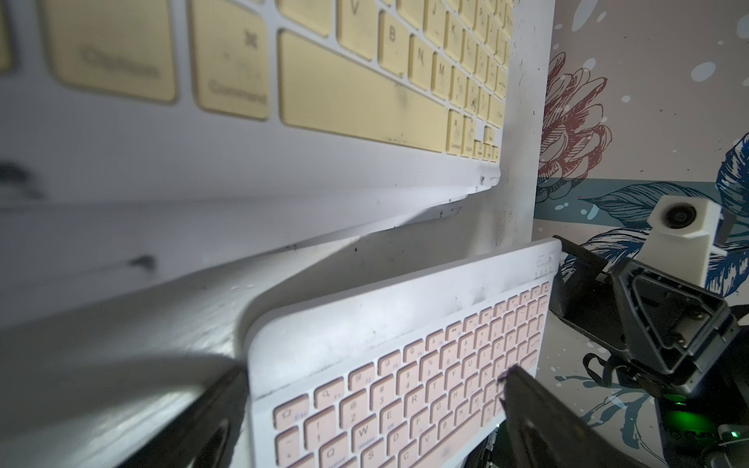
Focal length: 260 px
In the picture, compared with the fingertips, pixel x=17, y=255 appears higher.
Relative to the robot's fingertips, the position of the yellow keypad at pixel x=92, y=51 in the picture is higher.
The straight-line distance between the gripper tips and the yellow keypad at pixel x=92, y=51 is 0.103 m.
